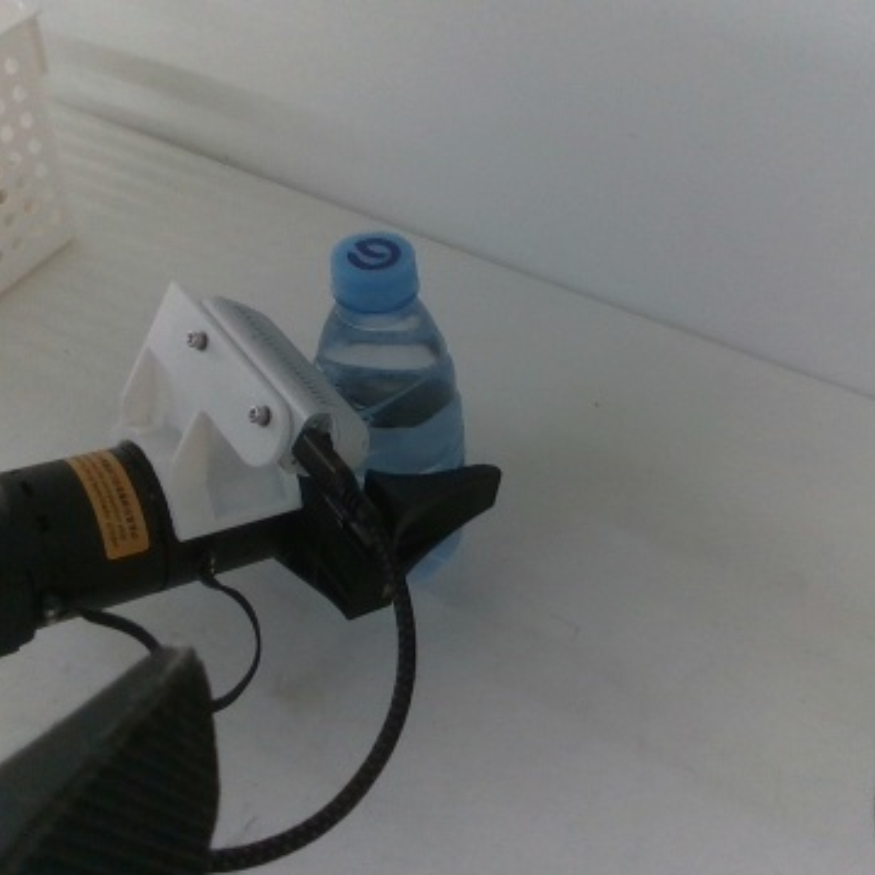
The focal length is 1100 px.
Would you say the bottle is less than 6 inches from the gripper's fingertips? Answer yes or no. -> No
